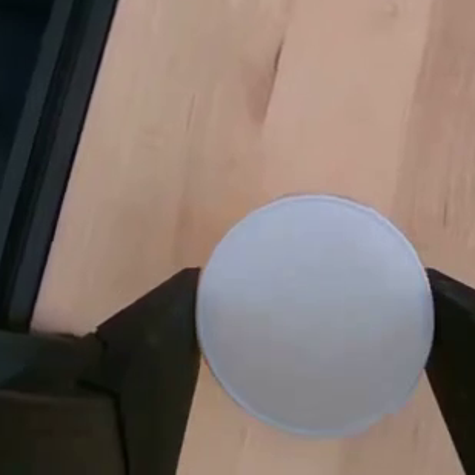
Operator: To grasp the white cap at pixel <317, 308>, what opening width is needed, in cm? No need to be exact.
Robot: Around 4 centimeters across.
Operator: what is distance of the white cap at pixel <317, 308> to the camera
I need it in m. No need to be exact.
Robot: Roughly 0.09 meters.
